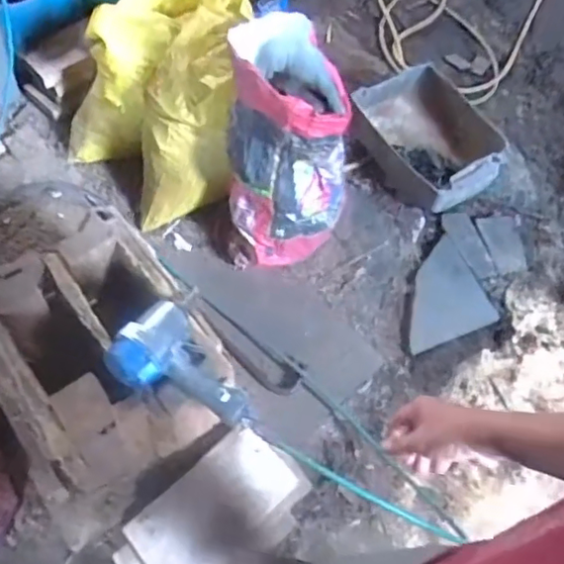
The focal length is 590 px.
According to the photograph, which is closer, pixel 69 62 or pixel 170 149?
pixel 170 149

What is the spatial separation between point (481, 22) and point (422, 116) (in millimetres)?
664

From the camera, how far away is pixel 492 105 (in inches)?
74.01

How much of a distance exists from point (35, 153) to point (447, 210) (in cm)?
113.4

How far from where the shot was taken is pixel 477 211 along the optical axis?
1.70 meters

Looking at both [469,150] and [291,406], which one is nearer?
[291,406]

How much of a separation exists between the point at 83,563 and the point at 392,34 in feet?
5.92

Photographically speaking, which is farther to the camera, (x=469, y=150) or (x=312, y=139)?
(x=469, y=150)

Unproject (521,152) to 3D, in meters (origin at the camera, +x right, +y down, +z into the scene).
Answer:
(0.725, -0.394, 1.839)

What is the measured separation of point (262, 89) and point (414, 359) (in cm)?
76.6

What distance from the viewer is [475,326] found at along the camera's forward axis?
1552 mm

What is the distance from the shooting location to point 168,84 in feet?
4.36

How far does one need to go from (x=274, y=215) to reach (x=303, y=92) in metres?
0.28

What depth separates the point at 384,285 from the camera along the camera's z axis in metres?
1.56

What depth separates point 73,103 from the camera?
5.252 feet

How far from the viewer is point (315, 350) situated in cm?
144.2

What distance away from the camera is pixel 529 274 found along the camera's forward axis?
5.444 ft

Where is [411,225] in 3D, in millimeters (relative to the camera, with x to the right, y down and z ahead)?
(354, -159, 1664)

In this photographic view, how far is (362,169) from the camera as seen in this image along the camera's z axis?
171.3 centimetres

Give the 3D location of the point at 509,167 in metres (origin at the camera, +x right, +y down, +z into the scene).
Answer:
(0.648, -0.330, 1.736)

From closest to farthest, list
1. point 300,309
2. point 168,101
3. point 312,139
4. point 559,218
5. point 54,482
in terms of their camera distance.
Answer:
1. point 54,482
2. point 312,139
3. point 168,101
4. point 300,309
5. point 559,218

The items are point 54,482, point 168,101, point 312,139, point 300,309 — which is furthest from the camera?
point 300,309

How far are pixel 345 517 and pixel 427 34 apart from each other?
1.61 metres
